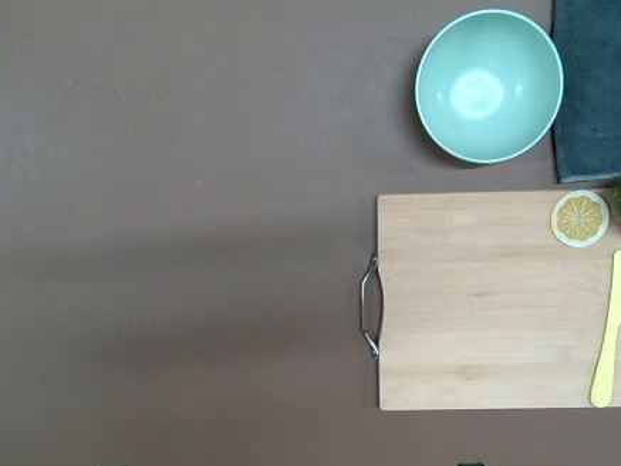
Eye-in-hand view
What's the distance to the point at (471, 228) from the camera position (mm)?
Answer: 560 millimeters
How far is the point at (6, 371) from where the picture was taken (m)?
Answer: 0.624 meters
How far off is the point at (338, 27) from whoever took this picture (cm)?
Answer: 55.0 centimeters
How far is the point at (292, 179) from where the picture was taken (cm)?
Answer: 57.3 centimeters
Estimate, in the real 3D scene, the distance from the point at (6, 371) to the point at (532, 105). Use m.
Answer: 0.630 meters
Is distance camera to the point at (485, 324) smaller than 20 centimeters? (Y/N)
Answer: N
